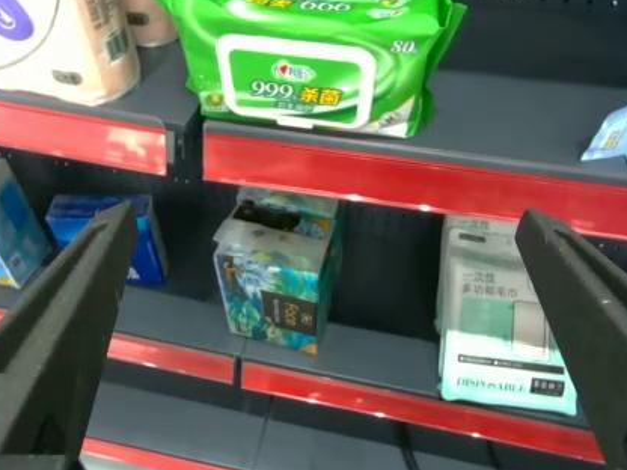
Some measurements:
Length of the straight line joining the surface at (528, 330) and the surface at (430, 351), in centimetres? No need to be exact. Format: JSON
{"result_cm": 13}
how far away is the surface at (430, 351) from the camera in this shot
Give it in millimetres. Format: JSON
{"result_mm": 718}
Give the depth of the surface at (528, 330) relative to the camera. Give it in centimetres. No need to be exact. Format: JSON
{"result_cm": 66}
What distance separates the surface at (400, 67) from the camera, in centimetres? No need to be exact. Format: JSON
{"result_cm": 35}
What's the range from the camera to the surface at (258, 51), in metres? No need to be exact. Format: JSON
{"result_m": 0.35}
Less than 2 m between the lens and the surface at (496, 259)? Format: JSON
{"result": true}
